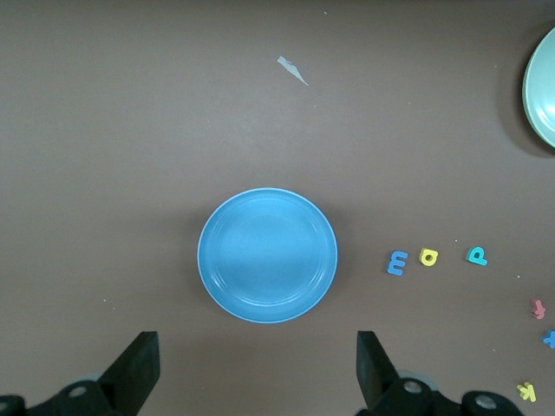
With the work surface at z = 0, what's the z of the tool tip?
33.2 centimeters.

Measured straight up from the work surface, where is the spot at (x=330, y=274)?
2.0 centimeters.

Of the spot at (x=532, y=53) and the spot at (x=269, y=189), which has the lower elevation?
The spot at (x=532, y=53).

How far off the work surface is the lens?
48.5 centimeters.

